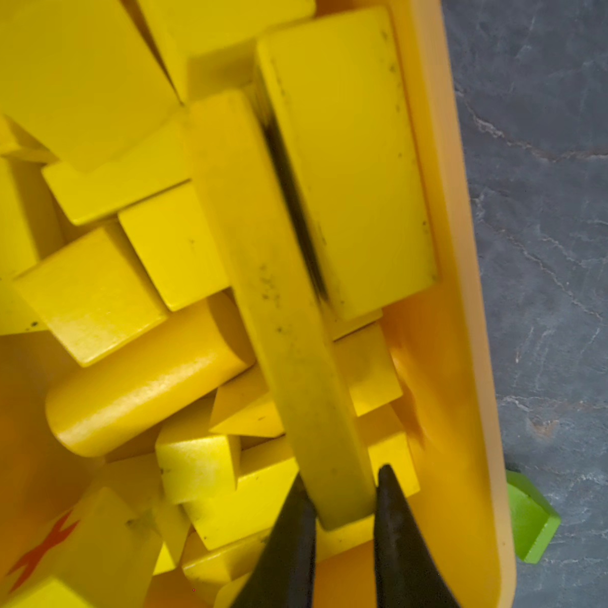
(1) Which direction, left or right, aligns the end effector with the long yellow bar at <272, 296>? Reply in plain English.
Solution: In the photo, the long yellow bar at <272, 296> is found to the left of the gripper.
